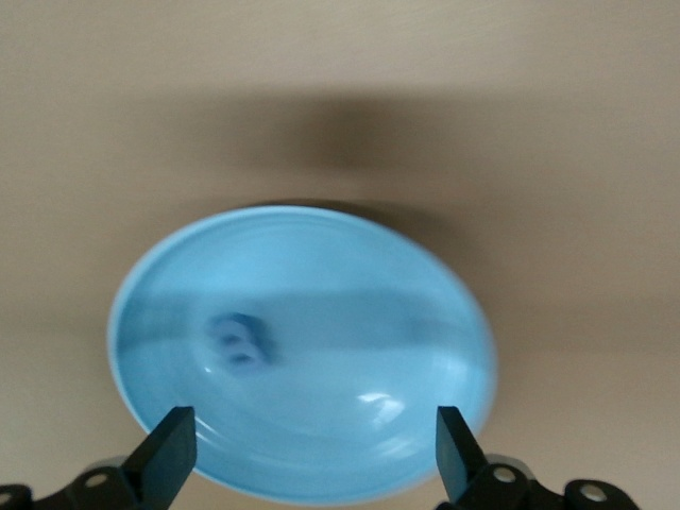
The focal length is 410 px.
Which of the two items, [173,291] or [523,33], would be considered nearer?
[523,33]

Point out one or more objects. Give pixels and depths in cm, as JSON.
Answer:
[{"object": "blue plate", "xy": [303, 352], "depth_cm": 23.2}]

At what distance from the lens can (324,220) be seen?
19.1cm

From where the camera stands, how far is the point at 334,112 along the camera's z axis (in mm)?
180

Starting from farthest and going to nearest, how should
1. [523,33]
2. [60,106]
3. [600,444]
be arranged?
[600,444] > [60,106] > [523,33]

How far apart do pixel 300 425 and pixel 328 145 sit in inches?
6.72

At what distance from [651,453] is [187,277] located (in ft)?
0.99

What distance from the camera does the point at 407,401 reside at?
240mm

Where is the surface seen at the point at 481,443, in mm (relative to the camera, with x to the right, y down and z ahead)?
(89, 118, 263)

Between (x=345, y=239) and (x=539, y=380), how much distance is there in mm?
145

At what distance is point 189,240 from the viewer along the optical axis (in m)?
0.19

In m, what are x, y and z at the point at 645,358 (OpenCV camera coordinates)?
(0.170, 0.056, 0.229)

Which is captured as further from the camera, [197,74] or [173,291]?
[173,291]

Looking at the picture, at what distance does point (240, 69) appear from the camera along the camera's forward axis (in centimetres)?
17.4

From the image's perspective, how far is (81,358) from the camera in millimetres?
247

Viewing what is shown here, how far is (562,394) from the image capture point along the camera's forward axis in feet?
0.80

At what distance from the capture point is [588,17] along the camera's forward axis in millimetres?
161

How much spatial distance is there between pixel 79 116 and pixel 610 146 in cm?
23.9
